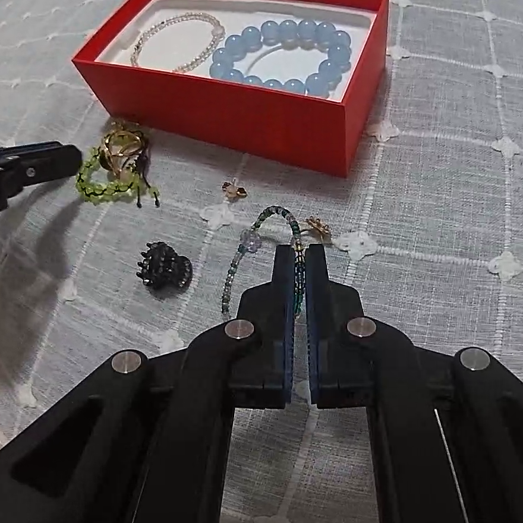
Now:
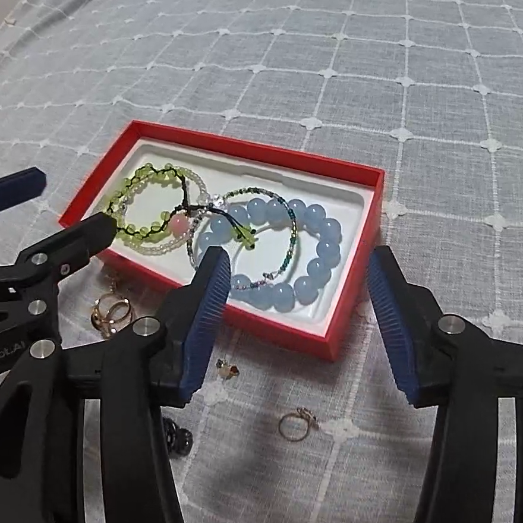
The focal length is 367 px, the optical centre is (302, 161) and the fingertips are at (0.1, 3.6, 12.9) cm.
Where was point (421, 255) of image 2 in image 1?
[426, 88]
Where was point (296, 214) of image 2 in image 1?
[306, 34]
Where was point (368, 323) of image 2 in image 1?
[378, 141]
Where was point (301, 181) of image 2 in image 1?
[311, 9]
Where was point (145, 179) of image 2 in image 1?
[159, 24]
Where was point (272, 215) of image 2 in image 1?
[284, 33]
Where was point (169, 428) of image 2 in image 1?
[168, 255]
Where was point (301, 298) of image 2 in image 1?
[312, 90]
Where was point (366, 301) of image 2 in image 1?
[376, 123]
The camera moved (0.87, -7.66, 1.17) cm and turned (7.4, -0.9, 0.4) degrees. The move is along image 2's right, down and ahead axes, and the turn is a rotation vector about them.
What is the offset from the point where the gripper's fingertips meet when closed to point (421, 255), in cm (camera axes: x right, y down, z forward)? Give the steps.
Match in image 1: (426, 88)
Lens distortion: too large to triangulate
Estimated depth ~ 21.3 cm
Right of the camera ~ 7.4 cm
Down from the camera ~ 5.9 cm
From the fingertips = (right, down, depth) - fingertips = (7.4, 5.9, 21.3) - (0.1, 3.6, 12.9) = (7.3, 2.3, 8.4) cm
Between the fingers? no
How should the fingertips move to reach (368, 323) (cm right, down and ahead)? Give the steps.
Match in image 1: (378, 141)
Lens distortion: too large to triangulate
Estimated depth ~ 19.0 cm
Right of the camera ~ 3.7 cm
Down from the camera ~ 9.1 cm
From the fingertips = (right, down, depth) - fingertips = (3.7, 9.1, 19.0) - (0.1, 3.6, 12.9) = (3.6, 5.5, 6.1) cm
Between the fingers? no
